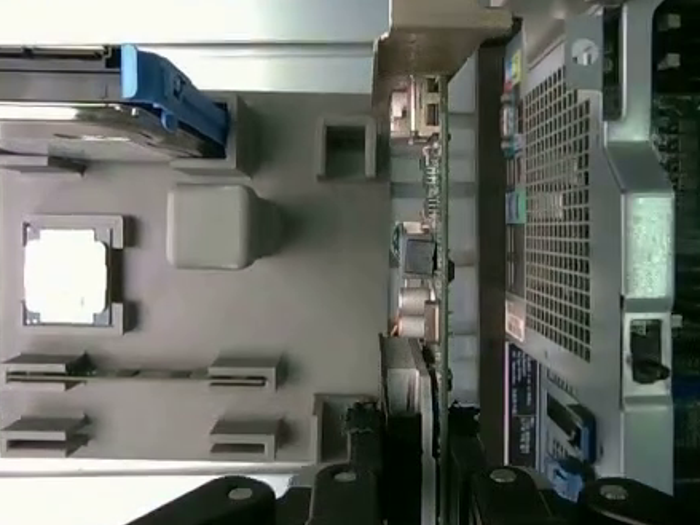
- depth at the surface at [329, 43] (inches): 14
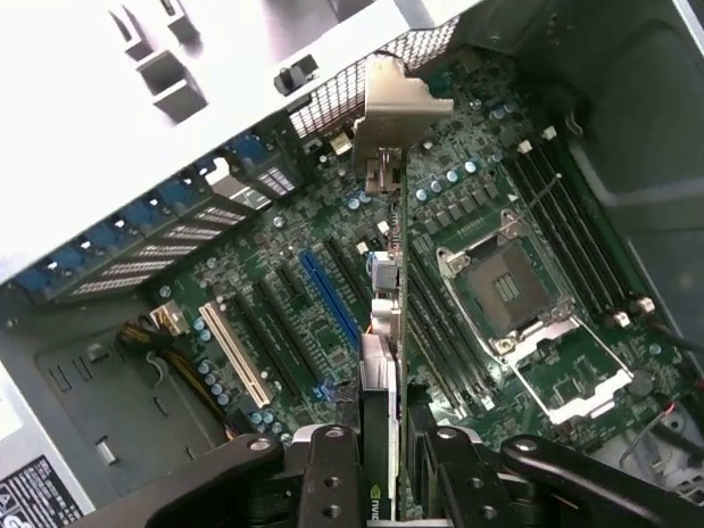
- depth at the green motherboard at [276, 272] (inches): 13
